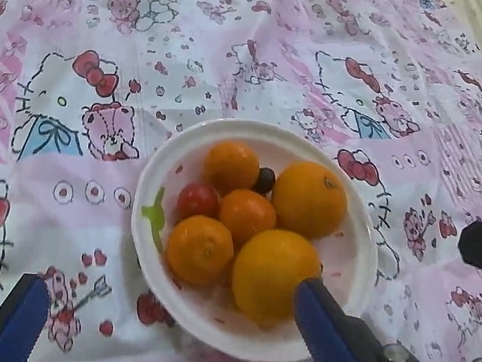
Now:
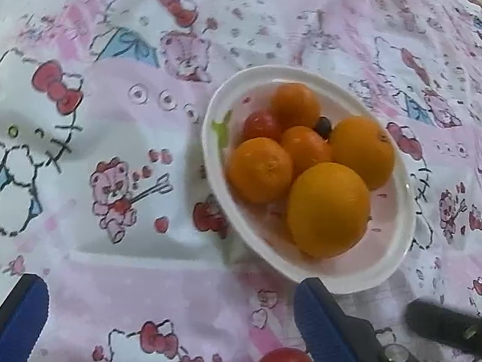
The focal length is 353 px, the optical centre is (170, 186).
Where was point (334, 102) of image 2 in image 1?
[275, 146]
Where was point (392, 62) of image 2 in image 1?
[337, 77]
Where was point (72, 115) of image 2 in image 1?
[2, 229]
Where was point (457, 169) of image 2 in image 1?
[420, 181]
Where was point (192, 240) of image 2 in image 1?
[139, 336]
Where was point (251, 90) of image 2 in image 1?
[182, 158]
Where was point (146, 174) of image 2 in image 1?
[83, 280]
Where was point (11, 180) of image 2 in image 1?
out of view
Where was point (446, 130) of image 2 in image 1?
[403, 139]
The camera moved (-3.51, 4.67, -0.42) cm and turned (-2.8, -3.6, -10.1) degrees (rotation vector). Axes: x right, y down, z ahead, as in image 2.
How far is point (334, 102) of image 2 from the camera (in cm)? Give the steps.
Same point in image 1: (275, 146)
Lens distortion: too large to triangulate
Estimated depth ≈ 29.7 cm
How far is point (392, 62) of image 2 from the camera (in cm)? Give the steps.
Same point in image 1: (337, 77)
Lens distortion: too large to triangulate
Estimated depth ≈ 36.3 cm
